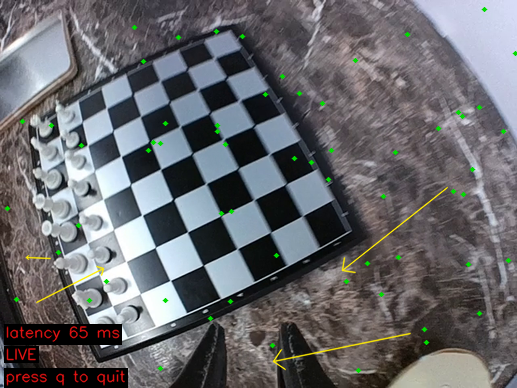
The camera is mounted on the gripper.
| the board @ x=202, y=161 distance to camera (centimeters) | 24.6 |
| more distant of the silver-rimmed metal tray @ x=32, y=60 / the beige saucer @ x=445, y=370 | silver-rimmed metal tray |
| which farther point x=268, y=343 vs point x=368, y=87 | point x=368, y=87 |
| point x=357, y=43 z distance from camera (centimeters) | 30.5 |
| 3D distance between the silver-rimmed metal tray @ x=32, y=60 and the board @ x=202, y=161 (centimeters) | 33.7 |
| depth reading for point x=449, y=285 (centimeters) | 24.2 |
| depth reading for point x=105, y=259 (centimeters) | 22.0 |
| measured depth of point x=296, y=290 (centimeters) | 24.1 |
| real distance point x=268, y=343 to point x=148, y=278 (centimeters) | 12.3 |
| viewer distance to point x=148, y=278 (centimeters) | 22.3 |
